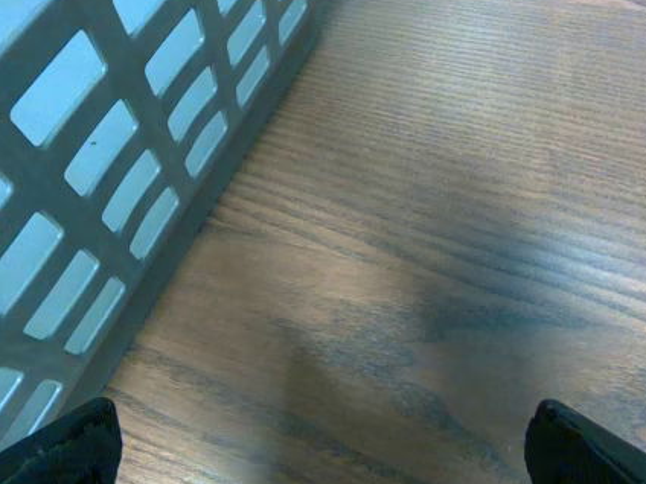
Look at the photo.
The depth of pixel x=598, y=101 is 23.5 cm.
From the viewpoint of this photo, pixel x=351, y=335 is 19.5 cm away.
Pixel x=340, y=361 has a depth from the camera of 19.1 cm.
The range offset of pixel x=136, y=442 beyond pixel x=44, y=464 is 11.1 cm.
